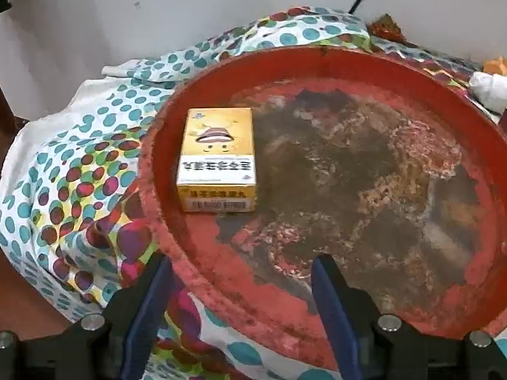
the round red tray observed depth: 25.6 centimeters
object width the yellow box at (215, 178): 5.1 centimeters
